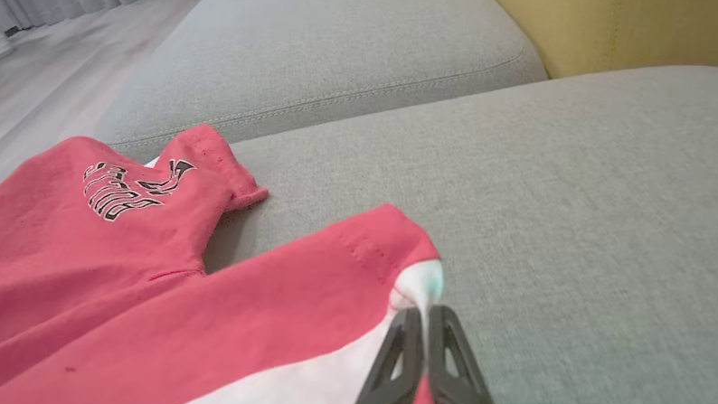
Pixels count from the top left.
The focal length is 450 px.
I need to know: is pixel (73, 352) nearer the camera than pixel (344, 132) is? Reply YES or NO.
YES
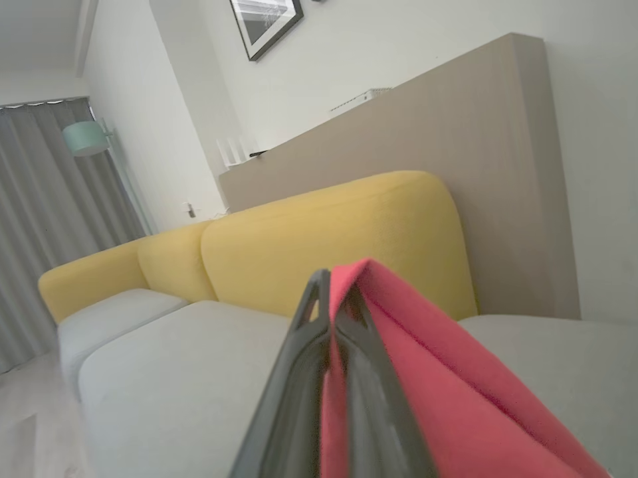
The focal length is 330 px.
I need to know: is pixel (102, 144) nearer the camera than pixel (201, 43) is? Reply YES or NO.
NO
